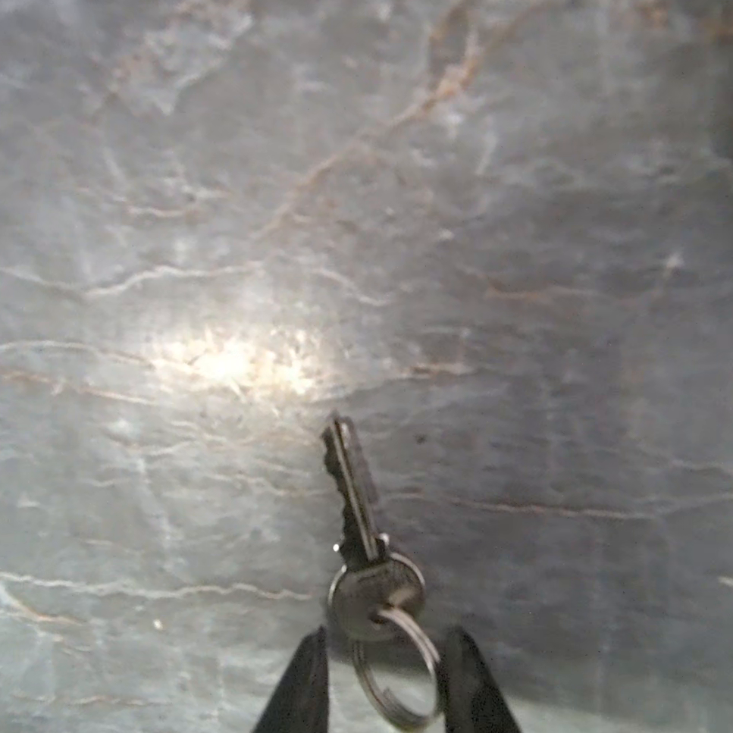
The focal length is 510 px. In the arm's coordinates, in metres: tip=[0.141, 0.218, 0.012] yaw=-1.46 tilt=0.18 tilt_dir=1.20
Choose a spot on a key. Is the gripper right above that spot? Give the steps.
Key: pixel (379, 580)
Spot straight below the gripper: (382, 645)
Offset right in the picture ≈ 0.000 m
Offset up in the picture ≈ 0.016 m
Picture right, in the arm's axes = (cos(yaw), sin(yaw)) = (cos(-1.46), sin(-1.46)) = (0.111, -0.994)
Picture up, in the arm's axes = (-sin(yaw), cos(yaw)) = (0.994, 0.111)
Move = offset right * picture right + offset up * picture up = 0.000 * (0.111, -0.994) + 0.016 * (0.994, 0.111) = (0.016, 0.002) m
Target = tip + move = (0.141, 0.218) + (0.016, 0.002) = (0.157, 0.220) m
Length of the move = sqrt(0.016^2 + 0.002^2) = 0.016 m
Lined up (within 0.02 m)? 0.016 < 0.02, so yes
